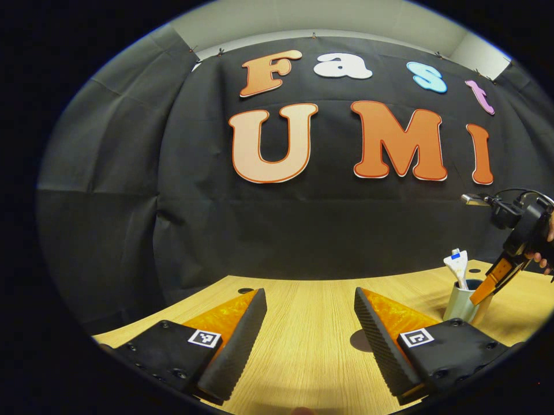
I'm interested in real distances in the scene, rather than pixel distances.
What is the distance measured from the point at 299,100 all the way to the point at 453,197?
741mm

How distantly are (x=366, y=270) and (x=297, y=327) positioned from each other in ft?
1.170

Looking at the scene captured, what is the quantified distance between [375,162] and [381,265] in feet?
1.400

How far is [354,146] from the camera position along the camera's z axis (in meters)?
0.548

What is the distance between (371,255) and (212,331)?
634 millimetres

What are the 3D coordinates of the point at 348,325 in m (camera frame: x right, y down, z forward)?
(0.167, 0.350, 0.357)

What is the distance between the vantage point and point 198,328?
76 mm

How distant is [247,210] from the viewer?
2.118 feet

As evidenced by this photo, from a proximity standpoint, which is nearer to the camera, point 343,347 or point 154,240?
point 343,347

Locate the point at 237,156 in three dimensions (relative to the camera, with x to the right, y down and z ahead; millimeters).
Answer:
(-145, -203, 624)

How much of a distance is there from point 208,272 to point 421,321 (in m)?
0.746

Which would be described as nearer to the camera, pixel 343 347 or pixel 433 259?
pixel 343 347

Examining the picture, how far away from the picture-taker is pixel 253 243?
65.2 centimetres

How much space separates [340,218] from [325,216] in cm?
5.1

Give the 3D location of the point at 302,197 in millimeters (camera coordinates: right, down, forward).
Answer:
(82, -36, 601)

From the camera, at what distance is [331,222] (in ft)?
1.935

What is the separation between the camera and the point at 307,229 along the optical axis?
60.8 cm

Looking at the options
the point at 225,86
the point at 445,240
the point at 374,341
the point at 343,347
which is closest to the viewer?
the point at 374,341

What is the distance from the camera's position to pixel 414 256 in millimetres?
537

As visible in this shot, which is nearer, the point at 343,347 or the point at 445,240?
the point at 343,347

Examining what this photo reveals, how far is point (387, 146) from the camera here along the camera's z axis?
518mm

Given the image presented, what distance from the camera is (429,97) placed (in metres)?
0.458

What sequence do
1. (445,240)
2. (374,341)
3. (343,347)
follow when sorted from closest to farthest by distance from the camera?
(374,341)
(343,347)
(445,240)
